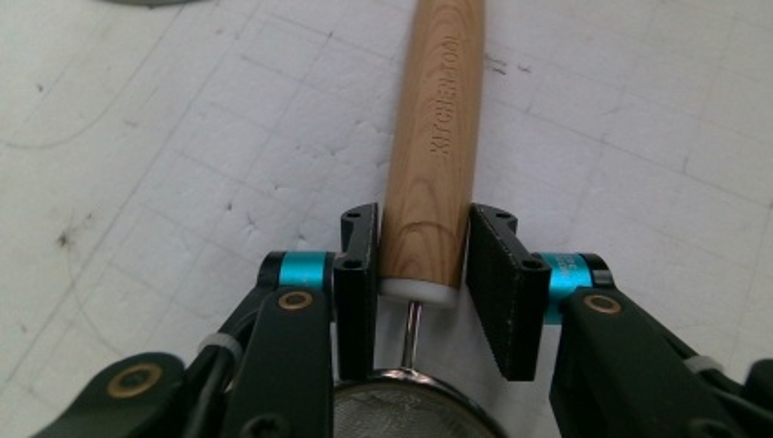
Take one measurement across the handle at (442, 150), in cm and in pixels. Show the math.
Physical size ≈ 2.0 cm
Opposite edges: (393, 144), (474, 154)
Size in pixels = √((474 - 393)² + (154 - 144)²) = 82 px
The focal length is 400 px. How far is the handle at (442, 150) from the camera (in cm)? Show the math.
Distance from the camera = focal length · physical size / size in pixels = 400 · 2.0 / 82 = 9.8 cm
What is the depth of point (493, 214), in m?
0.089
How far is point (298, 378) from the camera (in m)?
0.050
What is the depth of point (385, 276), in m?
0.083
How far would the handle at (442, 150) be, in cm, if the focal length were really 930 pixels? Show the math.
Distance from the camera = focal length · physical size / size in pixels = 930 · 2.0 / 82 = 22.7 cm
